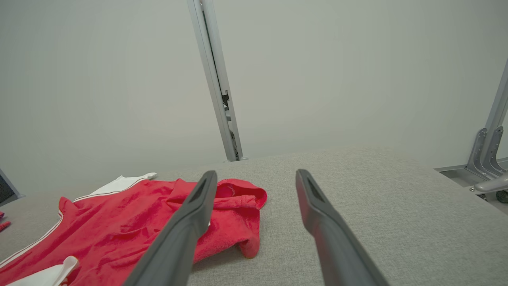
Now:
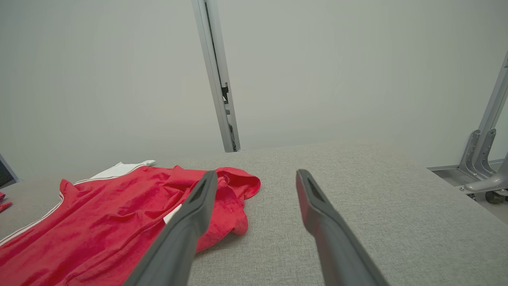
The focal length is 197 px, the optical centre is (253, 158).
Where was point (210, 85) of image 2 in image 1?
[210, 93]
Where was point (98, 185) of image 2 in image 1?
[98, 201]
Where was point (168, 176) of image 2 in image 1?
[170, 190]
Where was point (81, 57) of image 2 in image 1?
[80, 70]
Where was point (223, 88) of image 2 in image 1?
[223, 96]
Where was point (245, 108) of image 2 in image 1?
[246, 115]
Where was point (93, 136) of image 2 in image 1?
[94, 149]
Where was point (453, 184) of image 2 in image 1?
[463, 185]
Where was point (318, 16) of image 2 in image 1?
[317, 20]
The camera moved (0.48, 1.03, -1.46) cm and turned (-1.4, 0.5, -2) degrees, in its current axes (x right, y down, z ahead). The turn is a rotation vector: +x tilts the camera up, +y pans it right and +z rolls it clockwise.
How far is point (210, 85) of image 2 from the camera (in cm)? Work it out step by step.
Match in image 1: (210, 93)
Lens distortion: small
Without the rotation = (210, 93) rotated by (1.4, -0.5, 2) degrees = (210, 86)
Parallax in y = 86 - 85 = 1 px, too small to triangulate
Depth ≈ 68.4 cm
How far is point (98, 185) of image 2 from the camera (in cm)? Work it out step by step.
Match in image 1: (98, 201)
Lens distortion: small
Without the rotation = (98, 201) rotated by (1.4, -0.5, 2) degrees = (95, 191)
Parallax in y = 191 - 185 = 6 px, too small to triangulate
Depth ≈ 36.8 cm
